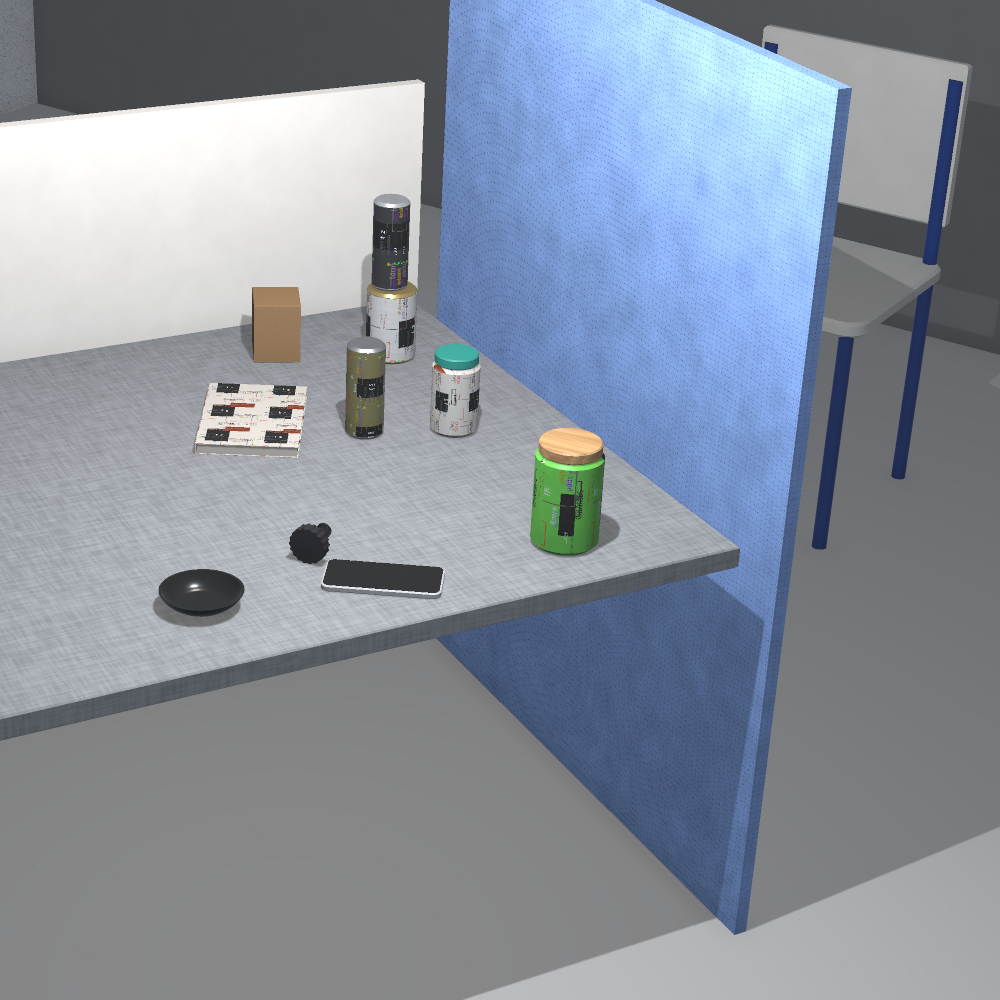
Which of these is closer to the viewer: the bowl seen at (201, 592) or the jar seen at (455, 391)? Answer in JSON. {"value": "bowl"}
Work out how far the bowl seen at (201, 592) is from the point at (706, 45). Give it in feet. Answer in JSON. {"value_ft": 3.0}
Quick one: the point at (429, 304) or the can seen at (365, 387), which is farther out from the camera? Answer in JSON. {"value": "point at (429, 304)"}
